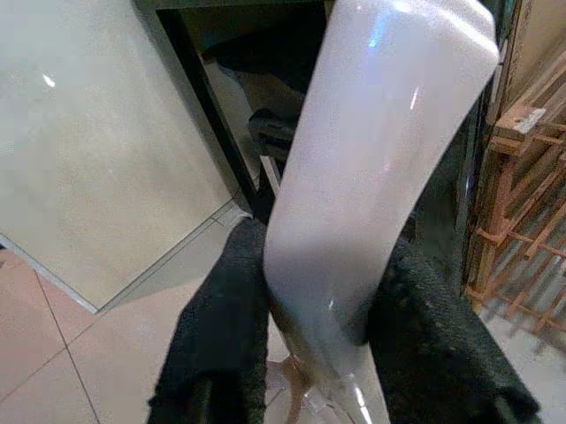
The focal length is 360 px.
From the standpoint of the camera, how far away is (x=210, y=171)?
1111mm

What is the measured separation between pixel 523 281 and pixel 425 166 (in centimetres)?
83.3

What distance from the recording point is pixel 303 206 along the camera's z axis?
0.065 meters

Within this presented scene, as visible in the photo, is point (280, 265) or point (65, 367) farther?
point (65, 367)

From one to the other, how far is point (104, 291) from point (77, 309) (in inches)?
4.95

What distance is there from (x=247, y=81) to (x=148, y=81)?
0.831ft

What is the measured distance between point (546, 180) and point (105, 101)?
3.029ft

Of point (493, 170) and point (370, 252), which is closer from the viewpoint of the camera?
point (370, 252)

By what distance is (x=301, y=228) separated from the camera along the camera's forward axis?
66mm

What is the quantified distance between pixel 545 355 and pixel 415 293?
0.787 m

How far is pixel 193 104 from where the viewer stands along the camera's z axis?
91.6 centimetres

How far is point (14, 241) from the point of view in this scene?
84.7 cm

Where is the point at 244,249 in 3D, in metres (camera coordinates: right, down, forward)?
(-0.008, 0.008, 0.074)

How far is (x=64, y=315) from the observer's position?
3.530 ft

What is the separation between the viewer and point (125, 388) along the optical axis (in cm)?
85.2

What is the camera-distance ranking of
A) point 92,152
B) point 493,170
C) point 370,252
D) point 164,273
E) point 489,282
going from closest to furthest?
point 370,252
point 493,170
point 489,282
point 92,152
point 164,273

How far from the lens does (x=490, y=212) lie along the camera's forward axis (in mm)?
522

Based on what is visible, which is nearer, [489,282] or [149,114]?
[489,282]

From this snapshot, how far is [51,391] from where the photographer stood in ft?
2.978

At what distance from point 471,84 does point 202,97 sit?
889 millimetres

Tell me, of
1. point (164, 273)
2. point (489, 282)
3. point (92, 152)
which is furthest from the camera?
point (164, 273)

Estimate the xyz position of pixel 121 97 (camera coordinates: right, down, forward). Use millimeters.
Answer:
(-404, -284, 874)

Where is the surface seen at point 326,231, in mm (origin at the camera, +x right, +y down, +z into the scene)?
(8, 4, 64)
